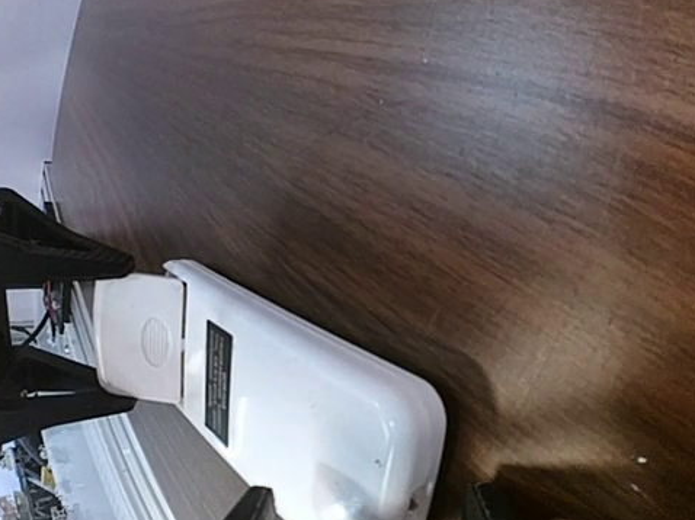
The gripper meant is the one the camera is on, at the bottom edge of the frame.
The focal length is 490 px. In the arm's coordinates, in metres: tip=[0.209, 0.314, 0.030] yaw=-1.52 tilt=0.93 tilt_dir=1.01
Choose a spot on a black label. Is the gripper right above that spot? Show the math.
Black label: pixel (217, 337)
Where the gripper would land: (371, 510)
Offset right in the picture ≈ -0.063 m
Offset up in the picture ≈ 0.032 m
Picture right, in the arm's axes = (cos(yaw), sin(yaw)) = (cos(-1.52), sin(-1.52)) = (0.051, -0.999)
Picture up, in the arm's axes = (-sin(yaw), cos(yaw)) = (0.999, 0.051)
Move = offset right × picture right + offset up × picture up = -0.063 × (0.051, -0.999) + 0.032 × (0.999, 0.051) = (0.029, 0.065) m
Target = tip + move = (0.209, 0.314) + (0.029, 0.065) = (0.238, 0.379) m
Length of the move = √(0.029² + 0.065²) = 0.071 m
Lined up (within 0.02 m)? 0.071 ≥ 0.02, so no
